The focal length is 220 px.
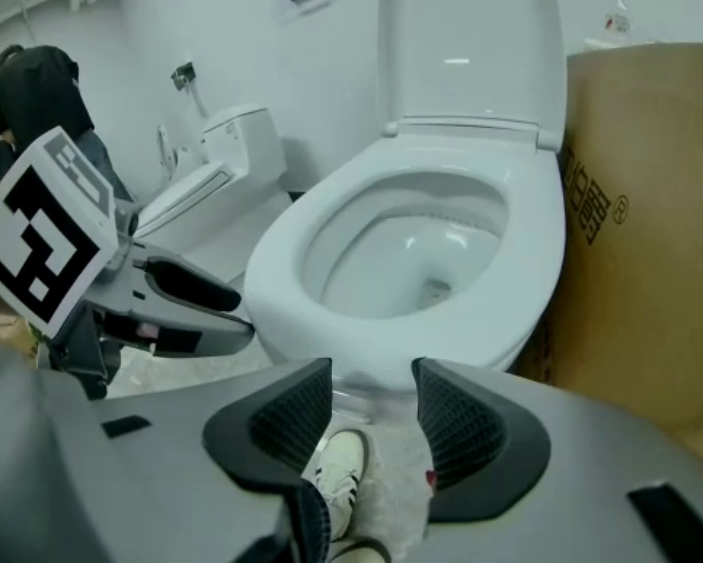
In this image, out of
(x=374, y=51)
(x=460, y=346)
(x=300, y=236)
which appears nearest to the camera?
(x=460, y=346)

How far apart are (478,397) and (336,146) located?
41.26 inches

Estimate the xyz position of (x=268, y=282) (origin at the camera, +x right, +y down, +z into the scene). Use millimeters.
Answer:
(-69, 2, 181)

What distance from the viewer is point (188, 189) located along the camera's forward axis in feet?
2.12

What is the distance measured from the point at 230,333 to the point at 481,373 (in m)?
0.15

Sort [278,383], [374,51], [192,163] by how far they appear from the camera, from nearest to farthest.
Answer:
1. [278,383]
2. [374,51]
3. [192,163]

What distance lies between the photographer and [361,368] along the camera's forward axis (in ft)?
0.43

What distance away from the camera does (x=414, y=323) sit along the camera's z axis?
13.9cm

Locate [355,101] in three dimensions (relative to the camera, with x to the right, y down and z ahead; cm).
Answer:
(0.1, -68.8, 67.8)

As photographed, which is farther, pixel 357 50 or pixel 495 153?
pixel 357 50

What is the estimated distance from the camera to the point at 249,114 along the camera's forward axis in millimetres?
684

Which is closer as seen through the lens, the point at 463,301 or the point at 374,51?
the point at 463,301

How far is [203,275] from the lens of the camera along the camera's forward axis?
190 mm

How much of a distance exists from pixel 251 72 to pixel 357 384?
1347 millimetres

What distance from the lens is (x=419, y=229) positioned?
1.499ft

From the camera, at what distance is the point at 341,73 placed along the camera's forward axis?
61.5 centimetres

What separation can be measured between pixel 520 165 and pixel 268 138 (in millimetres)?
923

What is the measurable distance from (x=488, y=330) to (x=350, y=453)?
461 millimetres

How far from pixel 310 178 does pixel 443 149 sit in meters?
0.92

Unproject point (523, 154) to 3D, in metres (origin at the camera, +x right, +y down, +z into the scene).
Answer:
(0.286, -0.207, 0.264)

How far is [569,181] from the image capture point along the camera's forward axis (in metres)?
0.26

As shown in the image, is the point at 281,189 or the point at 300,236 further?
the point at 281,189

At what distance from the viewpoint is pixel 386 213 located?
42.4 cm
